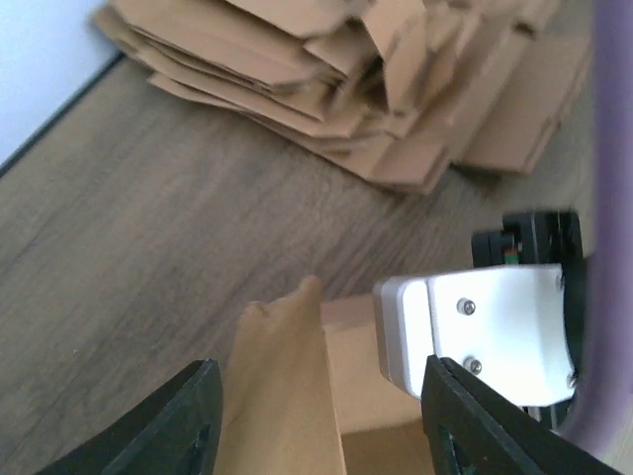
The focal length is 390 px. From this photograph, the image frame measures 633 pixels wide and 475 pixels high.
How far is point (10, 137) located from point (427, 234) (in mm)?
480

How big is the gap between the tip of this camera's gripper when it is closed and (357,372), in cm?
21.7

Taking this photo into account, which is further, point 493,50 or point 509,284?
point 493,50

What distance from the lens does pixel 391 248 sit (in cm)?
35.7

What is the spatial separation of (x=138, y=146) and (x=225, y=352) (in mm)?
246

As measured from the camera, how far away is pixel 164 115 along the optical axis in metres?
0.433

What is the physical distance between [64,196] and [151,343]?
195mm

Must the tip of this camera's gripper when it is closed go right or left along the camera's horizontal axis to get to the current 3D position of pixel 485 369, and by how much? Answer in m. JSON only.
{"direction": "right", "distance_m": 0.054}

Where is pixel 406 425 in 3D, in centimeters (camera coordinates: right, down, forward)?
(6.8, 14.6, 30.6)

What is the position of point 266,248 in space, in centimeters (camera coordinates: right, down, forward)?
(-5.1, 0.8, 36.8)

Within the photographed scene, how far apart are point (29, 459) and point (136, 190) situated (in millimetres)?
255

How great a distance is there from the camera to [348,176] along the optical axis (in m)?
0.385

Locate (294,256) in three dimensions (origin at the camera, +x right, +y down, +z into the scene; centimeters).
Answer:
(-2.4, 1.5, 36.2)

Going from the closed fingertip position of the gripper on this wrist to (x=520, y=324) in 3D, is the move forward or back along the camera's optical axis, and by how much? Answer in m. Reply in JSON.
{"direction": "forward", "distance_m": 0.041}

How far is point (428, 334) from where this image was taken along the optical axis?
128 mm

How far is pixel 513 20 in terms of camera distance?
1.343ft

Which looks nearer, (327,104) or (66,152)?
(327,104)

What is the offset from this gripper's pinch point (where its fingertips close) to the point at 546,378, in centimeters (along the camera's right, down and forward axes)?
(8.2, 1.5, 4.5)

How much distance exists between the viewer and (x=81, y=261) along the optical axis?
38.0cm

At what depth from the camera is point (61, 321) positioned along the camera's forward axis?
36.1 centimetres

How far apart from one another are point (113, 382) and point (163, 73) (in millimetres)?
304

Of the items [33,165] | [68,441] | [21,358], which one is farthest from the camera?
[33,165]

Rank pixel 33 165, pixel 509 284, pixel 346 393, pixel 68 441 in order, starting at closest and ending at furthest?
pixel 509 284, pixel 346 393, pixel 68 441, pixel 33 165

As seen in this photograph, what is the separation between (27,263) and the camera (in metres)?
0.385

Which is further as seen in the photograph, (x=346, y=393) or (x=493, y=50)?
(x=493, y=50)

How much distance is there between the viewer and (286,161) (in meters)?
0.398

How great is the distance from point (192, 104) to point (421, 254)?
0.985 ft
